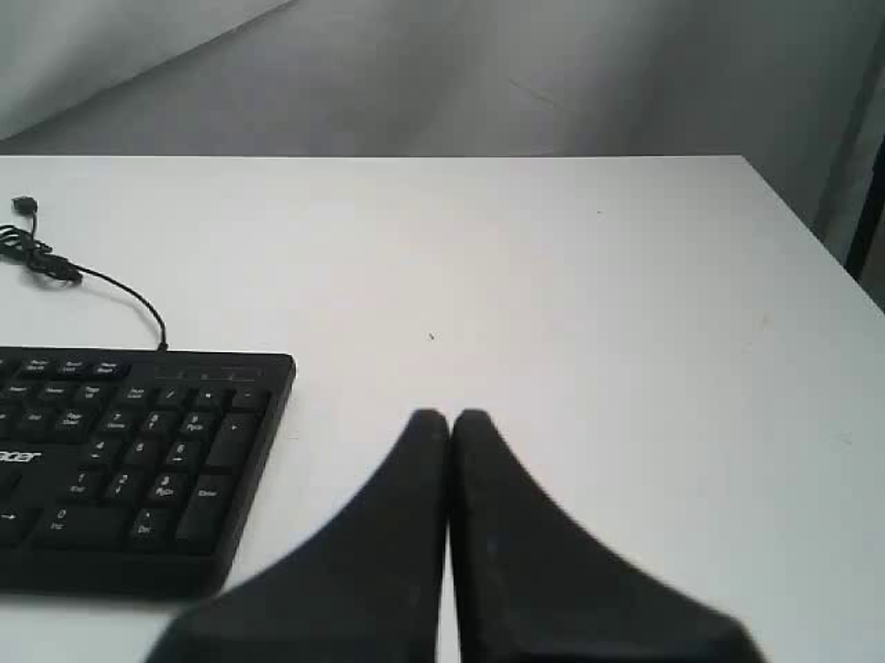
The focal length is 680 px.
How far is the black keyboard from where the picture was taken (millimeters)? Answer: 310 millimetres
